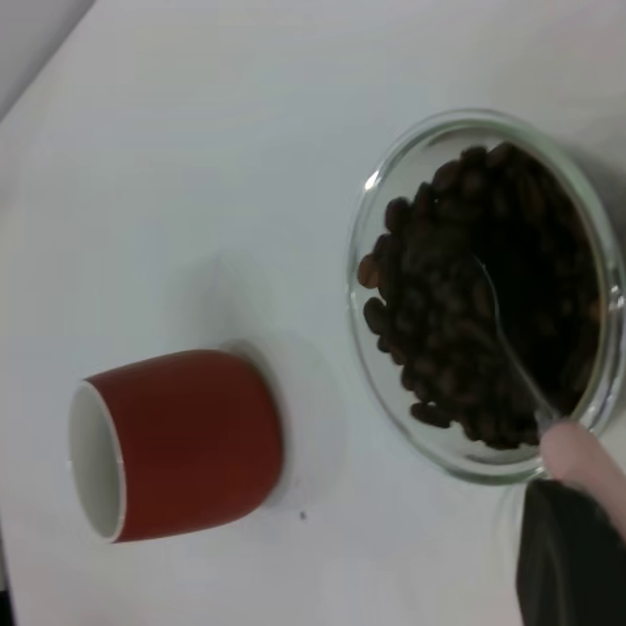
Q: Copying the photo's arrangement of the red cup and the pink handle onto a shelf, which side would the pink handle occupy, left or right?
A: right
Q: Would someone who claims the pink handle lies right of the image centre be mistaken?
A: no
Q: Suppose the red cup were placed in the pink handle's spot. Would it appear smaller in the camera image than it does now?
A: no
